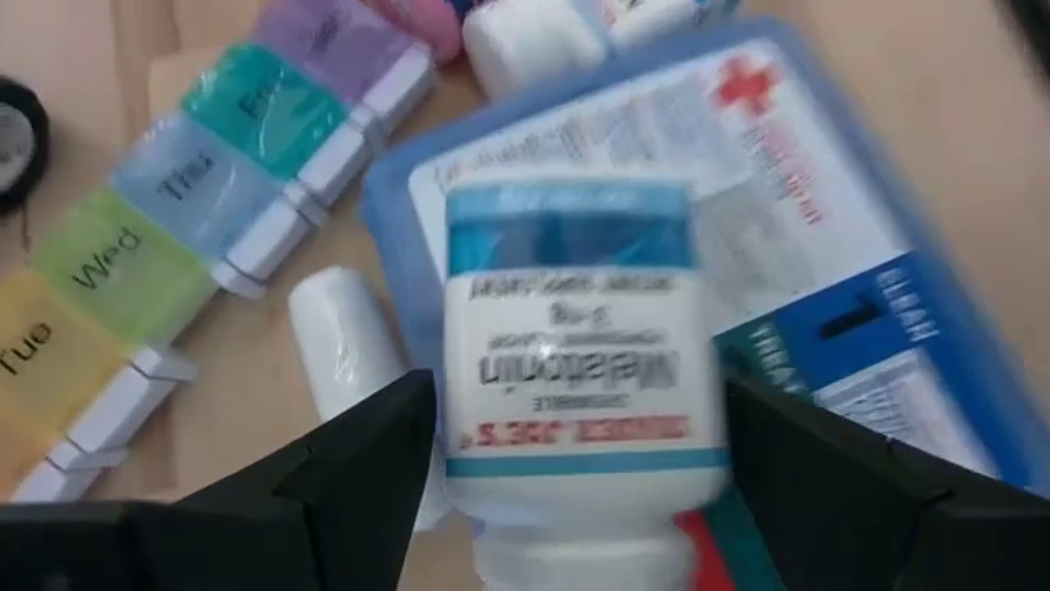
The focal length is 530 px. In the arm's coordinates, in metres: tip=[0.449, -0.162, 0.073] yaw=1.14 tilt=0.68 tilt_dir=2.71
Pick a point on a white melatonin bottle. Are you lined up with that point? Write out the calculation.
White melatonin bottle: at (575, 352)
Going straight down, the gripper lands at: (578, 393)
Gap right in the image ≈ -0.003 m
Gap up in the image ≈ 0.003 m
Image right, in the arm's axes = (cos(yaw), sin(yaw)) = (cos(1.14), sin(1.14)) = (0.418, 0.909)
Image up, in the arm's axes = (-sin(yaw), cos(yaw)) = (-0.909, 0.418)
Move = gap right · image right + gap up · image up = -0.003 · (0.418, 0.909) + 0.003 · (-0.909, 0.418) = (-0.004, -0.001) m
Target = tip + move = (0.449, -0.162) + (-0.004, -0.001) = (0.445, -0.163) m
Length of the move = √((-0.004)² + (-0.001)²) = 0.004 m
Lined up (within 0.02 m)? 0.004 < 0.02, so yes
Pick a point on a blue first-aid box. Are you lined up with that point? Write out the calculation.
Blue first-aid box: at (853, 279)
Going straight down, the gripper lands at: (578, 393)
Gap right in the image ≈ 0.071 m
Gap up in the image ≈ 0.030 m
Image right, in the arm's axes = (cos(yaw), sin(yaw)) = (cos(1.14), sin(1.14)) = (0.418, 0.909)
Image up, in the arm's axes = (-sin(yaw), cos(yaw)) = (-0.909, 0.418)
Move = gap right · image right + gap up · image up = 0.071 · (0.418, 0.909) + 0.030 · (-0.909, 0.418) = (0.002, 0.077) m
Target = tip + move = (0.449, -0.162) + (0.002, 0.077) = (0.451, -0.085) m
Length of the move = √(0.002² + 0.077²) = 0.077 m
Lined up (within 0.02 m)? 0.077 ≥ 0.02, so no
